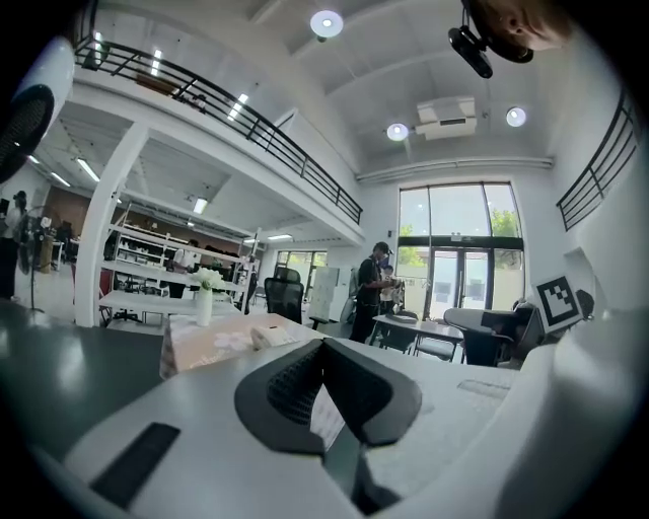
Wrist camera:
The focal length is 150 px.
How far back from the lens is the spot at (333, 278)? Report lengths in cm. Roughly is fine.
442 centimetres.
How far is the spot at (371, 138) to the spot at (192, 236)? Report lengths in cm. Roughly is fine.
650 centimetres.
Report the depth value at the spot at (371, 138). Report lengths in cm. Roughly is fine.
377 centimetres.
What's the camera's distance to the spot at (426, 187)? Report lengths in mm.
3851 millimetres.
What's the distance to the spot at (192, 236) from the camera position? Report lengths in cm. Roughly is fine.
418 centimetres.
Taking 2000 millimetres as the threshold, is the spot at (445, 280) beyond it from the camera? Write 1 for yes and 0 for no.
1
